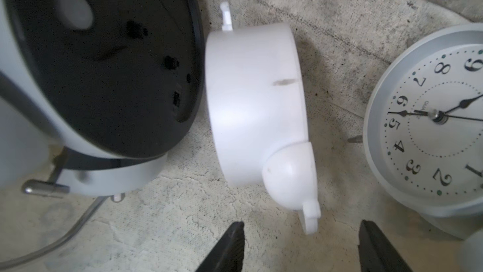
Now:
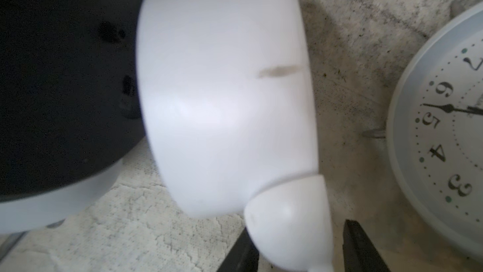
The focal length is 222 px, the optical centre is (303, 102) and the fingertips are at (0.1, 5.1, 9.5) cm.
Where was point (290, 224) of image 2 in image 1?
[291, 171]
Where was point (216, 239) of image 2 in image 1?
[232, 220]
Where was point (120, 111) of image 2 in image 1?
[172, 116]
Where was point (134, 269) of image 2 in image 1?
[170, 240]
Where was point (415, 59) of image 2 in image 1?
[380, 80]
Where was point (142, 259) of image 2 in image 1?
[176, 233]
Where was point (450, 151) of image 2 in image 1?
[406, 144]
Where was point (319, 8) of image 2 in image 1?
[311, 45]
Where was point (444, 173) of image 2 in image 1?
[403, 160]
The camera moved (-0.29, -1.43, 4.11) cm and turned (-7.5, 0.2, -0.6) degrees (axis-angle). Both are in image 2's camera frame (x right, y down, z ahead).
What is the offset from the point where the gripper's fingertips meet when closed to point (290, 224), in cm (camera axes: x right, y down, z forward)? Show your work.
Match in image 1: (291, 171)
Lens distortion: small
Without the rotation = (291, 171) rotated by (7.5, -0.2, 0.6) degrees = (290, 140)
Shift in y = 140 - 224 = -84 px
Pixels from centre = 140 - 102 = 38 px
Depth = (focal length * move down - pixels from centre * move ahead) / shift = (222 * (-1.43) - 38 * 4.11) / (-84) = (-317.46 - 156.18) / (-84) = -473.64 / (-84) = 5.6 cm
Right of the camera ≈ -0.3 cm
Down from the camera ≈ 2.9 cm
From the fingertips = (right, down, depth) - fingertips = (-0.3, 2.9, 5.6) - (0.1, 5.1, 9.5) = (-0.4, -2.2, -3.9) cm
Between the fingers? no
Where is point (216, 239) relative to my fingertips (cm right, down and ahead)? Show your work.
Match in image 1: (232, 220)
Lens distortion: small
Without the rotation = (232, 220) rotated by (7.5, -0.2, 0.6) degrees = (234, 184)
Shift in y = 184 - 239 = -55 px
Pixels from centre = 184 - 102 = 82 px
Depth = (focal length * move down - pixels from centre * move ahead) / shift = (222 * (-1.43) - 82 * 4.11) / (-55) = (-317.46 - 337.02) / (-55) = -654.48 / (-55) = 11.9 cm
Right of the camera ≈ -4.7 cm
Down from the camera ≈ 6.8 cm
From the fingertips = (right, down, depth) - fingertips = (-4.7, 6.8, 11.9) - (0.1, 5.1, 9.5) = (-4.8, 1.7, 2.4) cm
Between the fingers? no
